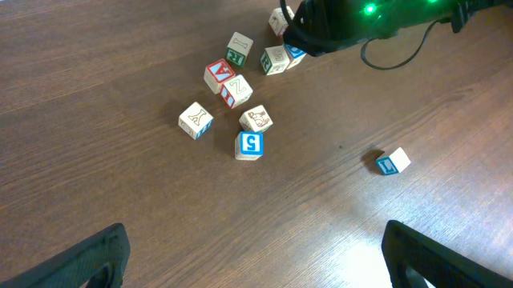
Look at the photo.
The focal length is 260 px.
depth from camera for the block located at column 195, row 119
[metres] 0.318 metres
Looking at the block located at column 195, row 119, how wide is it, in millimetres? 38 millimetres
